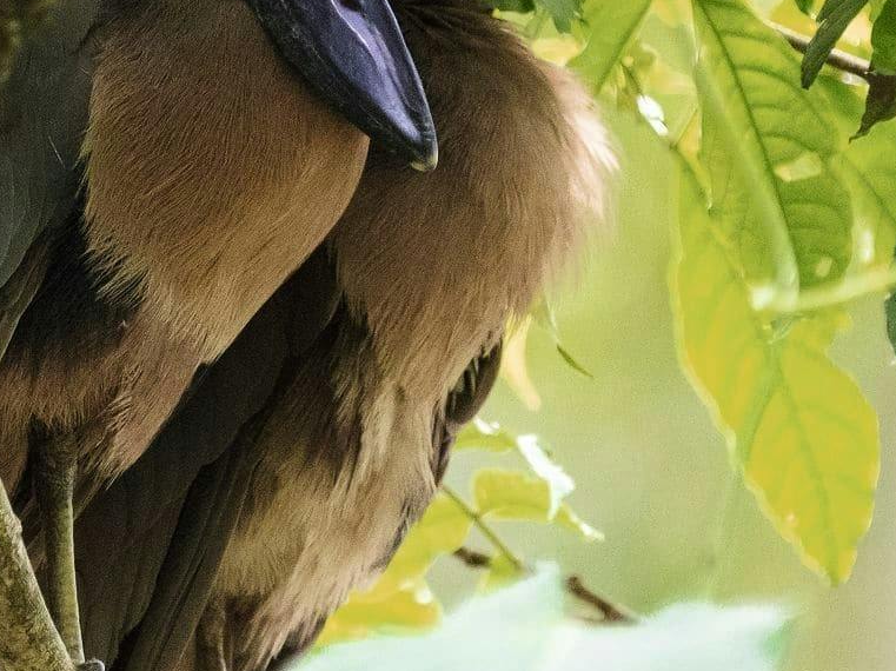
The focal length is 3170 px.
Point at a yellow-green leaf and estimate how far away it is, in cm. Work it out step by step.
Pixel: (772, 399)
Edges: (678, 178), (853, 564)
Size in the image = √((853 − 678)² + (564 − 178)²) = 424 px
Actual size ≈ 14.7 cm
Distance from the camera = focal length × actual size ÷ size in the image = 3170 × 14.7 ÷ 424 = 109.9 cm
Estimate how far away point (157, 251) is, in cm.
135.7
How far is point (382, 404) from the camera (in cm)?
148.5
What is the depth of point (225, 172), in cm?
135.2
